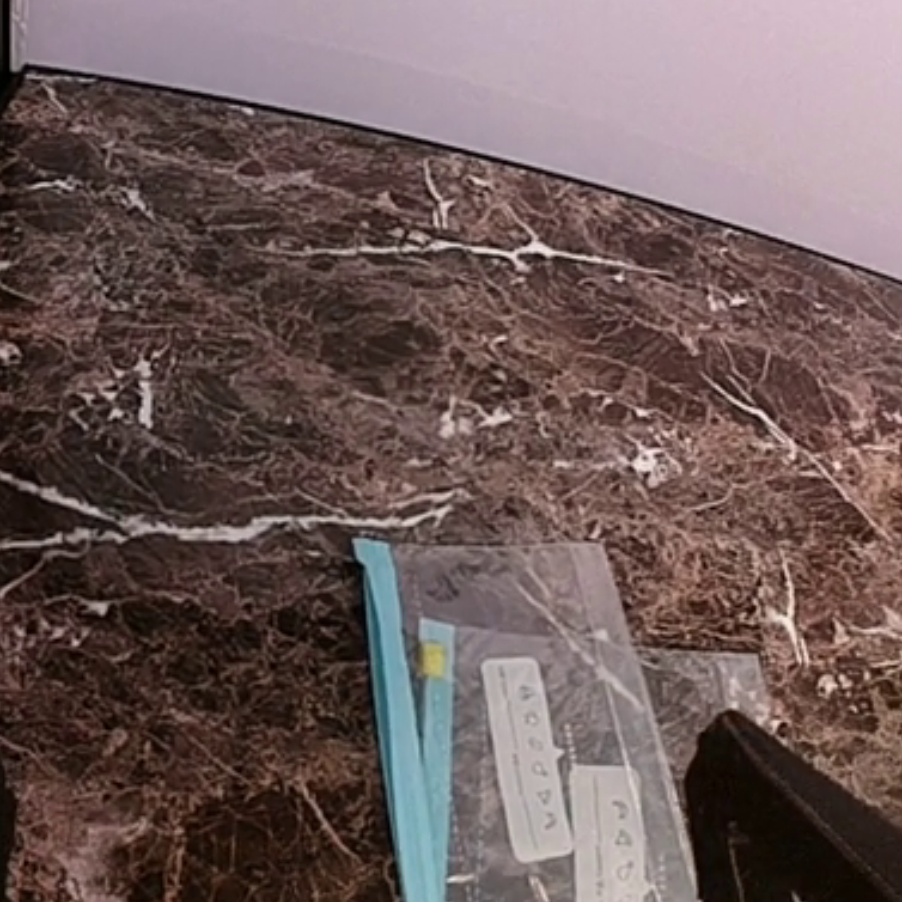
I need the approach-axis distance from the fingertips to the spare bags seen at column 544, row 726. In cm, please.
~15.5 cm.

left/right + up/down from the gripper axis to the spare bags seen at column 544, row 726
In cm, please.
Right by 8.4 cm / down by 18.4 cm.

